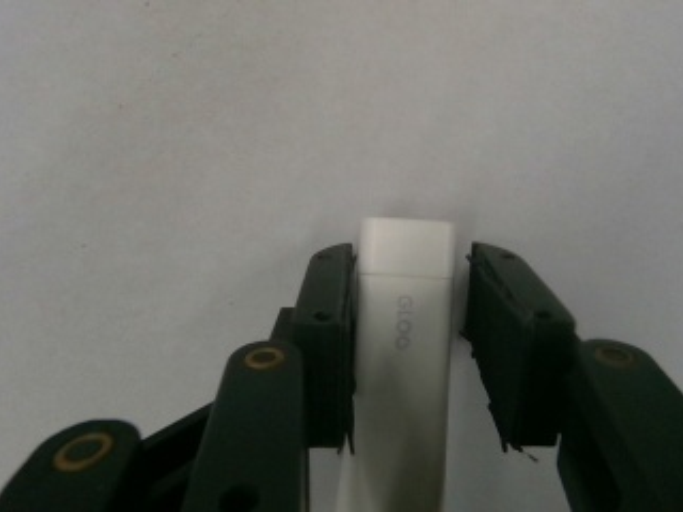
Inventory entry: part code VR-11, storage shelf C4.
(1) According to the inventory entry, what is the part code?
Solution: The part code is VR-11.
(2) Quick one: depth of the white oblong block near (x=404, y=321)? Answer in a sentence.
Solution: From where the picture was taken, the white oblong block near (x=404, y=321) is about 8 cm away.
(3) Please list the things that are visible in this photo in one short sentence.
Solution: The photo shows a white oblong object with grey lettering, a dark two-fingered gripper and a plain pale surface.
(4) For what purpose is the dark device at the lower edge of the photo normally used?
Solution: It is normally used for grasping and holding objects.
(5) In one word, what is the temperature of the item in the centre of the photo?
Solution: Unknown.
